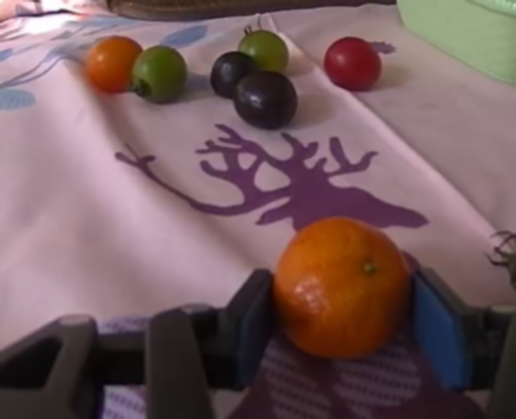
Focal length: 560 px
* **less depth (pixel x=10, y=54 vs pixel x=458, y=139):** pixel x=458, y=139
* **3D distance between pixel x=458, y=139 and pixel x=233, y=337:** 18 centimeters
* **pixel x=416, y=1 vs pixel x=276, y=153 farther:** pixel x=416, y=1
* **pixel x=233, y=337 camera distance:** 11 centimeters
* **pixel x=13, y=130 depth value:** 26 centimeters
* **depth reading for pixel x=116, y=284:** 18 centimeters
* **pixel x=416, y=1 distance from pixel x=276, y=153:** 19 centimeters
